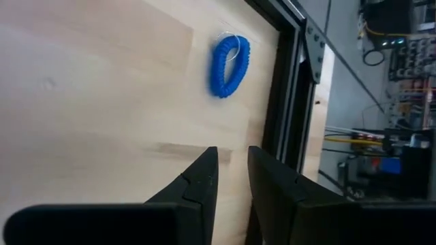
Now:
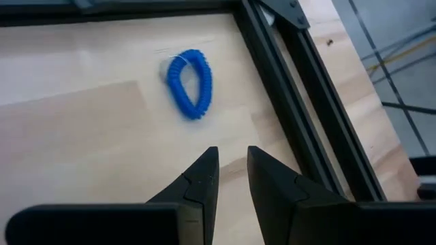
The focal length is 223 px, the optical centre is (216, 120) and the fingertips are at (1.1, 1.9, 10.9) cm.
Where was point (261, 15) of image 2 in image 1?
[299, 51]
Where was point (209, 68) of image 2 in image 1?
[248, 63]
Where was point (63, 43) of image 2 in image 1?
out of view
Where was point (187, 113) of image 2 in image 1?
[213, 87]
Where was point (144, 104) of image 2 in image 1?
[187, 56]
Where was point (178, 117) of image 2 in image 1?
[203, 86]
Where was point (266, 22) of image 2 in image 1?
[299, 58]
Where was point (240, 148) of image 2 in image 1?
[227, 140]
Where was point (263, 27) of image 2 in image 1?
[295, 61]
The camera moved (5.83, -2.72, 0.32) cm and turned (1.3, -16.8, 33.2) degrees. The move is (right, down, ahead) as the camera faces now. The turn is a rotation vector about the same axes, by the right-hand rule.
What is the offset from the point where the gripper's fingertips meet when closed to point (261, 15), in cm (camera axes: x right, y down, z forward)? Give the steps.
Match in image 1: (299, 51)
Lens distortion: small
With the camera's turn undone = (299, 51) rotated by (-1.3, 16.8, -33.2) degrees = (319, -11)
Parallax in x = 319 - 261 = 58 px
Pixels from centre = 319 - 216 = 103 px
Depth = (focal length * move right - pixels from centre * move ahead) / parallax = (223 * 5.83 - 103 * 0.32) / 58 = (1300.09 - 32.96) / 58 = 1267.13 / 58 = 21.8 cm
Right of the camera ~ 4.4 cm
Down from the camera ~ -10.5 cm
From the fingertips = (right, down, depth) - fingertips = (4.4, -10.5, 21.8) - (1.1, 1.9, 10.9) = (3.3, -12.4, 10.9) cm
Between the fingers? no
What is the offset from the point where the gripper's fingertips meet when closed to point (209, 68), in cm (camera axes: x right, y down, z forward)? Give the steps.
Match in image 1: (248, 63)
Lens distortion: small
With the camera's turn undone = (248, 63) rotated by (-1.3, 16.8, -33.2) degrees = (276, 37)
Parallax in x = 276 - 209 = 67 px
Pixels from centre = 276 - 216 = 60 px
Depth = (focal length * move right - pixels from centre * move ahead) / parallax = (223 * 5.83 - 60 * 0.32) / 67 = (1300.09 - 19.2) / 67 = 1280.89 / 67 = 19.1 cm
Right of the camera = (x - centre x) * depth / focal length = (209 - 216) * 19.1 / 223 = -0.6 cm
Down from the camera = (y - centre y) * depth / focal length = (68 - 120) * 19.1 / 223 = -4.5 cm
From the fingertips = (right, down, depth) - fingertips = (-0.6, -4.5, 19.1) - (1.1, 1.9, 10.9) = (-1.7, -6.4, 8.2) cm
Between the fingers? no
